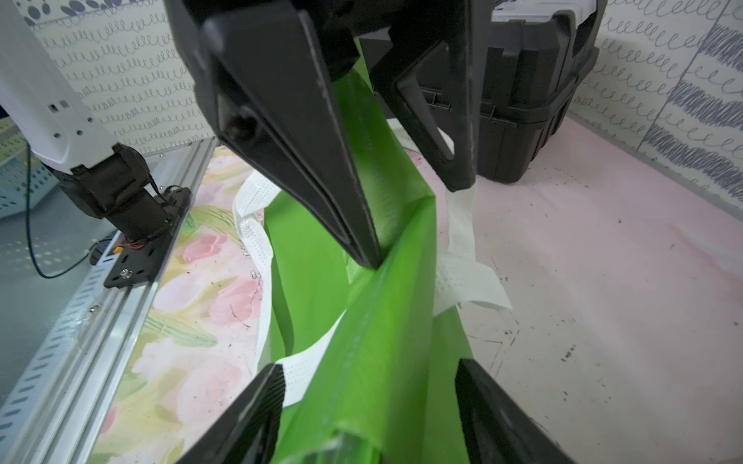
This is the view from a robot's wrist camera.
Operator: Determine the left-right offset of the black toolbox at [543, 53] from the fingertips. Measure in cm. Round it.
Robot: 18 centimetres to the right
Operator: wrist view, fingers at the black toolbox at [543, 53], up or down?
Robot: Up
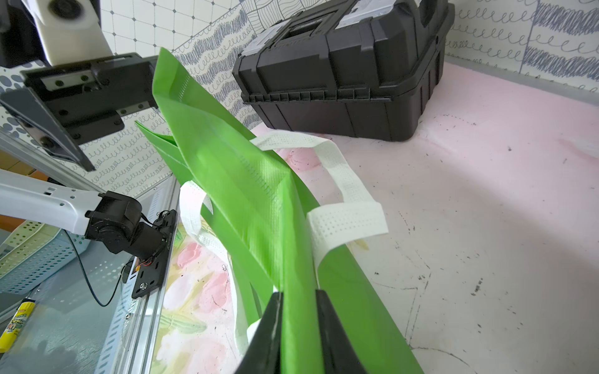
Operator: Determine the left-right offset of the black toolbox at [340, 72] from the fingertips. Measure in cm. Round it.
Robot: 6 centimetres to the right
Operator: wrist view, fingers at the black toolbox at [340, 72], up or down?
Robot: Up
